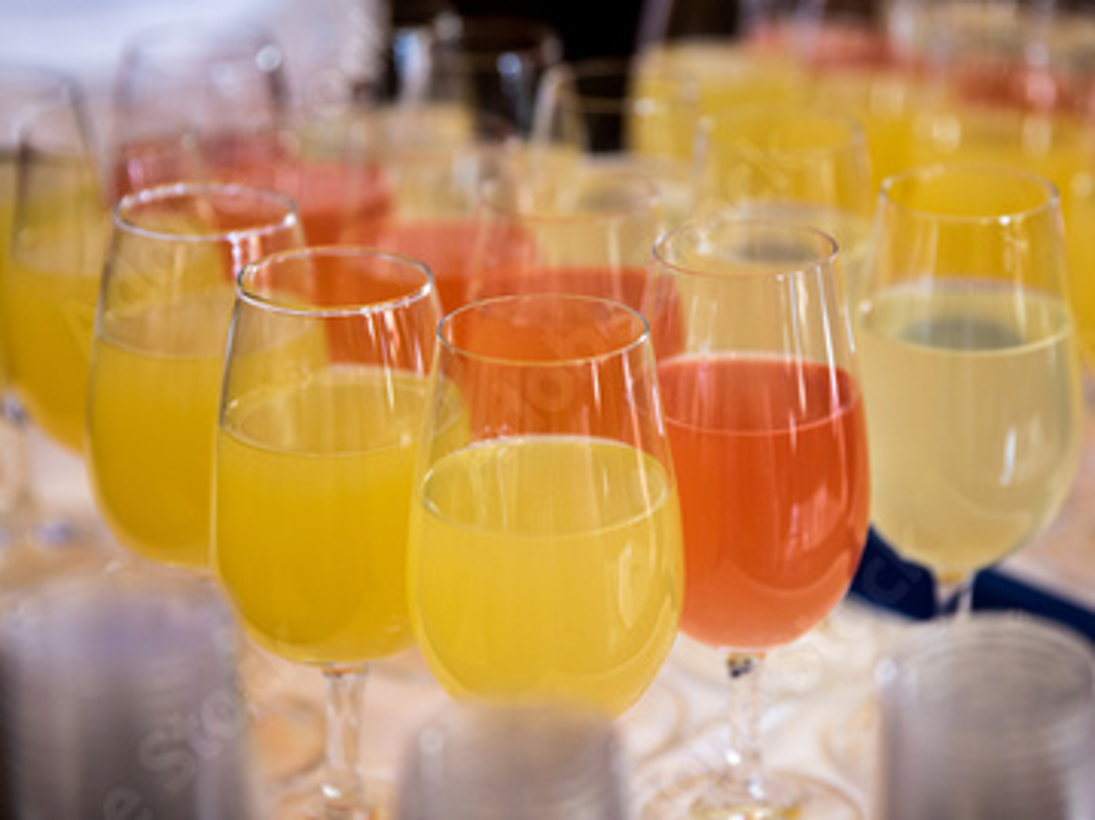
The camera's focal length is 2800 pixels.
What's the actual width across the wine glass at column 761, row 477? 0.06 metres
Tell me how far into the scene the wine glass at column 761, row 477 sits, measured from the camera. 0.87 metres
How much does the wine glass at column 761, row 477 measure along its longest side? 0.19 metres
